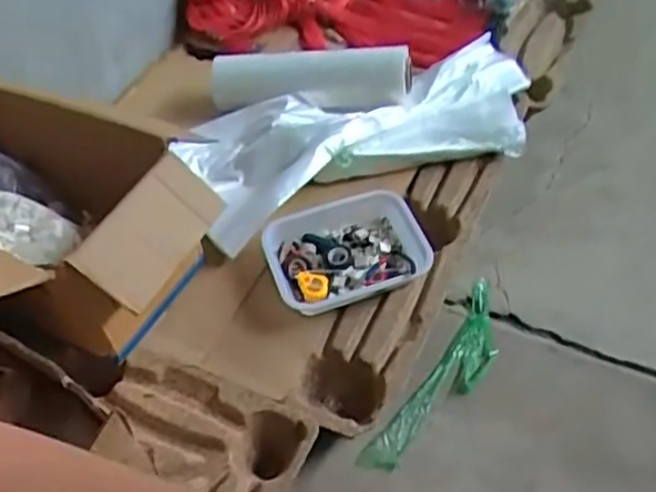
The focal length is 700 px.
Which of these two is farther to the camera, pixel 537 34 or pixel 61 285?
pixel 537 34

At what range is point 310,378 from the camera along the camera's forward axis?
1.418 metres

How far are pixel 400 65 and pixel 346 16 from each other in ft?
2.577

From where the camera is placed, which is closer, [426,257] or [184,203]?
[184,203]

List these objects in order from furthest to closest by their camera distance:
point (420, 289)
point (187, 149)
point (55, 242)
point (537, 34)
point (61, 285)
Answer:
1. point (537, 34)
2. point (187, 149)
3. point (420, 289)
4. point (55, 242)
5. point (61, 285)

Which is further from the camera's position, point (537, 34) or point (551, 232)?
point (537, 34)

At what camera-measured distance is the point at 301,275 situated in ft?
4.830

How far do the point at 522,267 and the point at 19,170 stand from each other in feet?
3.821

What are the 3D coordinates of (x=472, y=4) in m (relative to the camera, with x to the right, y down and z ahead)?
(0.438, -0.730, 2.114)

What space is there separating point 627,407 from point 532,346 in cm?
22.2

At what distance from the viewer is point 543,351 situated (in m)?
1.489

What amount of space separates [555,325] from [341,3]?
1.338 metres

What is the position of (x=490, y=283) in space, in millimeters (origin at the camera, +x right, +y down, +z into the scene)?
(376, 86, 1619)

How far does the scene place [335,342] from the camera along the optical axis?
1407 millimetres

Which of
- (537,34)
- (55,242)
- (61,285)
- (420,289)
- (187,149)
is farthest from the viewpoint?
(537,34)

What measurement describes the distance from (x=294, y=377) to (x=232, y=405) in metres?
0.144

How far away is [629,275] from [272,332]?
85.6cm

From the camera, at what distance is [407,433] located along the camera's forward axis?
141.4 cm

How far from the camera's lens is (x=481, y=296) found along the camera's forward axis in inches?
62.56

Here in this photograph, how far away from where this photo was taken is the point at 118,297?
121.0 cm

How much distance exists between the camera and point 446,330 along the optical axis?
1518 millimetres

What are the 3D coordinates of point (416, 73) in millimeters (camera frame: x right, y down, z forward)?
(241, -472, 1913)

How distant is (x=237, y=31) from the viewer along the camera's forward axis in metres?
2.011
